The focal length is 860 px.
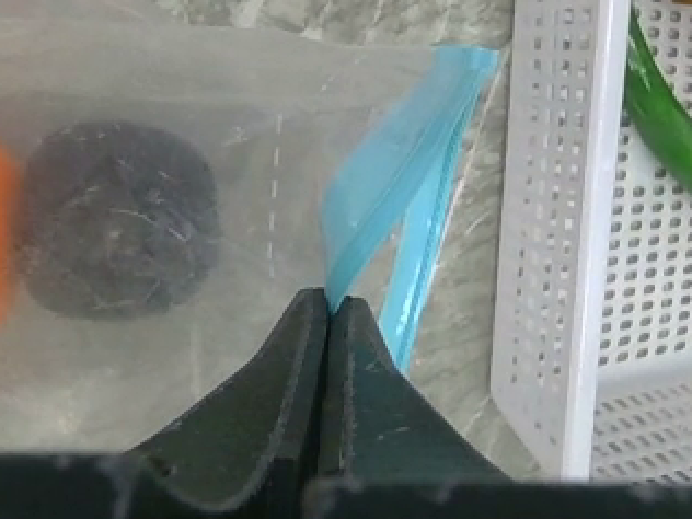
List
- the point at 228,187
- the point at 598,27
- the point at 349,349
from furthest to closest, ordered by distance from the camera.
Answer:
the point at 228,187, the point at 598,27, the point at 349,349

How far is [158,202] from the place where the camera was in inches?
13.59

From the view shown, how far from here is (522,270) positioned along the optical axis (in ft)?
1.304

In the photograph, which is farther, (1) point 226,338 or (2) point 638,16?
(2) point 638,16

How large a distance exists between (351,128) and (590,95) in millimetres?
111

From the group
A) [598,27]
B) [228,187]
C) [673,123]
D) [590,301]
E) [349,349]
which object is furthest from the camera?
[673,123]

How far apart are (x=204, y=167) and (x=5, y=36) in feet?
0.294

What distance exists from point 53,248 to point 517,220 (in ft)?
0.674

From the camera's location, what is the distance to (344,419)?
0.091m

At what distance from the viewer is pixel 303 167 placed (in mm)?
372

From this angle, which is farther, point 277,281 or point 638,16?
point 638,16

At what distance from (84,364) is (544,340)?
19.3cm

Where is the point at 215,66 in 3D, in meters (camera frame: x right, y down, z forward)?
(-0.052, -0.078, 0.343)

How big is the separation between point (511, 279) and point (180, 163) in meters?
0.168

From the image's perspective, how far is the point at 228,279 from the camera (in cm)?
36.7

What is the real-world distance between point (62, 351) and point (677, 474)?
0.987 ft

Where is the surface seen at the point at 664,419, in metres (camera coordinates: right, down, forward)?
(0.174, 0.087, 0.467)

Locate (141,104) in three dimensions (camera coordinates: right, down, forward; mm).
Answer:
(-79, -61, 333)

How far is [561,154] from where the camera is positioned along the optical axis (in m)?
0.348

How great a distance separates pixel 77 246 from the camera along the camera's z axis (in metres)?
0.334

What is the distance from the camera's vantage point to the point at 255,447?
0.272ft

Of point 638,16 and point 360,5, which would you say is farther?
point 638,16

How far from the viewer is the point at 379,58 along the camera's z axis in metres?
0.377
